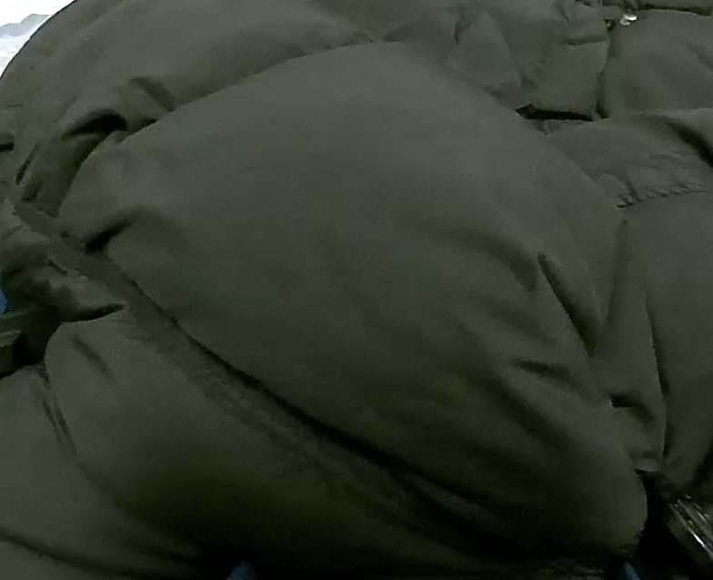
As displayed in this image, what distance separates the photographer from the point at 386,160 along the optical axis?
95mm

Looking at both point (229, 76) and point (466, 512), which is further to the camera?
point (229, 76)

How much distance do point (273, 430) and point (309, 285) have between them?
0.082 ft

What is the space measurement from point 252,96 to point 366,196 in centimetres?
3.8

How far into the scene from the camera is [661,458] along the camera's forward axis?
98 mm

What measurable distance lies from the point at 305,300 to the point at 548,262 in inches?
1.59

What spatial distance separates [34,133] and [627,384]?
0.171 m

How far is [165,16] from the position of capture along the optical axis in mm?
147

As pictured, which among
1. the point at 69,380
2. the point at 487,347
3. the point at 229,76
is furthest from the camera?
the point at 229,76

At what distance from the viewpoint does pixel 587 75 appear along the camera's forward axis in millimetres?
211

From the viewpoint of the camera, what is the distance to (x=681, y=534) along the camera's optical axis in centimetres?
9.3

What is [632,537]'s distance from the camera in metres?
0.088

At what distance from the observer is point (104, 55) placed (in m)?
0.147

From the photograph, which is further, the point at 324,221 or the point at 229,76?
the point at 229,76

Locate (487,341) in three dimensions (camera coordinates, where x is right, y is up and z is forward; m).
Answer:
(0.020, -0.008, 0.085)

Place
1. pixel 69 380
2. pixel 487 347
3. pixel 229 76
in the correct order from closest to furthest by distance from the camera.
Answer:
pixel 487 347 → pixel 69 380 → pixel 229 76

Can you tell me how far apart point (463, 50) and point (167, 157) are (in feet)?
0.518

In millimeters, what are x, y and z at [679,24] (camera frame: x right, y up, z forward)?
(144, 138, 217)

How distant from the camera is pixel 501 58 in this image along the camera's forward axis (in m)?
0.219

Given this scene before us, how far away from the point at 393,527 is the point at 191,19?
0.141m

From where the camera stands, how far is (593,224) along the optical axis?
102 millimetres

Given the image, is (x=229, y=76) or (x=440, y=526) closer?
(x=440, y=526)

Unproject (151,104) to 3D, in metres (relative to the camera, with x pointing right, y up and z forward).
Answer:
(-0.051, 0.048, 0.128)
